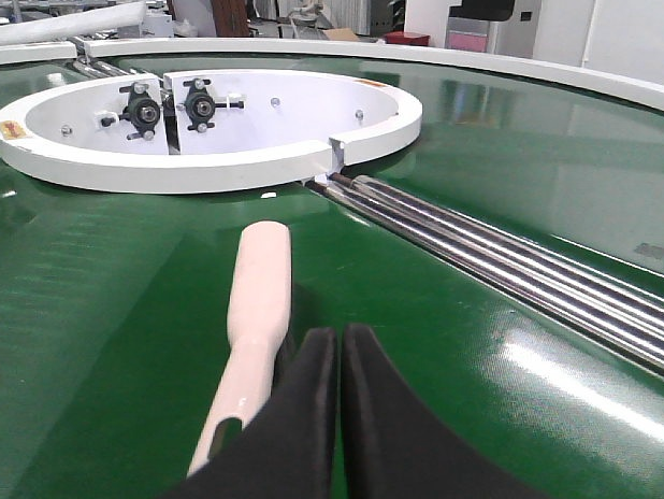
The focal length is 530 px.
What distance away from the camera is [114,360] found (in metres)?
0.360

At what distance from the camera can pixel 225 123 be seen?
1.122m

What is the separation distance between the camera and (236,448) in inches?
2.90

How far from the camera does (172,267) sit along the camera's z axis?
1.539 feet

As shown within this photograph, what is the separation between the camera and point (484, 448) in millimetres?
300

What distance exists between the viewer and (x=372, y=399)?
0.086 meters

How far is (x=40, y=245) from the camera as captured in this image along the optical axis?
0.498 m

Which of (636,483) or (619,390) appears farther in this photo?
(619,390)

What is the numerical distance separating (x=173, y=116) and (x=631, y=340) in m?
0.938

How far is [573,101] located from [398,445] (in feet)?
3.869

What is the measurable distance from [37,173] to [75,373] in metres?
0.371

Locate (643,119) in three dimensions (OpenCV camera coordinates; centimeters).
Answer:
(56.8, -23.7, 96.5)

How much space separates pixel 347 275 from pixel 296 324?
80 mm

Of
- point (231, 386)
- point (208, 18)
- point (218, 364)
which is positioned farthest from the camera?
point (208, 18)

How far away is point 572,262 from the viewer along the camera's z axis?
491 millimetres

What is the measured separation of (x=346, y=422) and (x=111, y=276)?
39.5 centimetres

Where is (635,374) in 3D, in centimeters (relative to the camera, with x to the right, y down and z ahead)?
(20.0, 8.2, 35.3)

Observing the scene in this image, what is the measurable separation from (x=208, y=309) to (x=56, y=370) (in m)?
0.109

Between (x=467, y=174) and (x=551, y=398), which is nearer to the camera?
(x=551, y=398)

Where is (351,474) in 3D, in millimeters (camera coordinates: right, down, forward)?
(4, 41, 99)

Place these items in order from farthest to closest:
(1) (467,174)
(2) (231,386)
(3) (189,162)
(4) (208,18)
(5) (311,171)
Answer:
(4) (208,18) > (1) (467,174) > (5) (311,171) > (3) (189,162) > (2) (231,386)

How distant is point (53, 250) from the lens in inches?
19.38

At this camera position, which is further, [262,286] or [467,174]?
[467,174]
